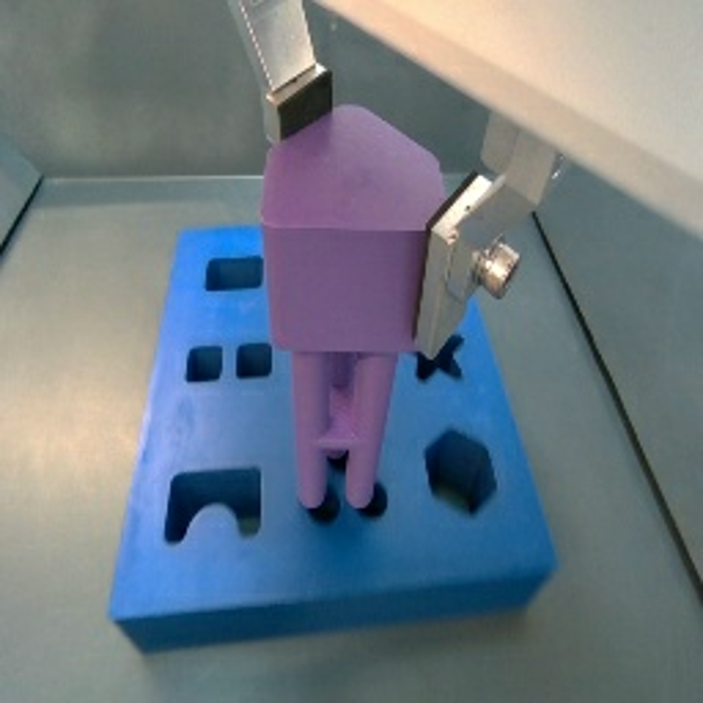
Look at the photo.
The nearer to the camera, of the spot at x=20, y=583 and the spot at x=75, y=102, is the spot at x=20, y=583.
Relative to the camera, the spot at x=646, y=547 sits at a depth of 27.7 cm.
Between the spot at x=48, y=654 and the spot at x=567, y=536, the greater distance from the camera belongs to the spot at x=567, y=536.
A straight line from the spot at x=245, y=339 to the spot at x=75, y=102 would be 31.0 cm long.
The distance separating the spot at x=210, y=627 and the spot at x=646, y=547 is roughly 27.3 cm.
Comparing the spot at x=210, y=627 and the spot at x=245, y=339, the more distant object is the spot at x=245, y=339.
